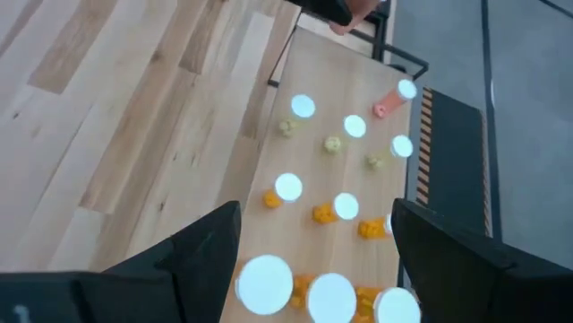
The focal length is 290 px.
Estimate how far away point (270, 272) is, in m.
0.23
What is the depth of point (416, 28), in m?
2.14
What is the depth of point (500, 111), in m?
2.16
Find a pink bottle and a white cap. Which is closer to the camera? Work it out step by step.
Pink bottle: at (405, 92), depth ≈ 35.0 cm
White cap: at (263, 283), depth ≈ 22.9 cm
Comparison: 22.9 < 35.0
Closer to the camera: white cap
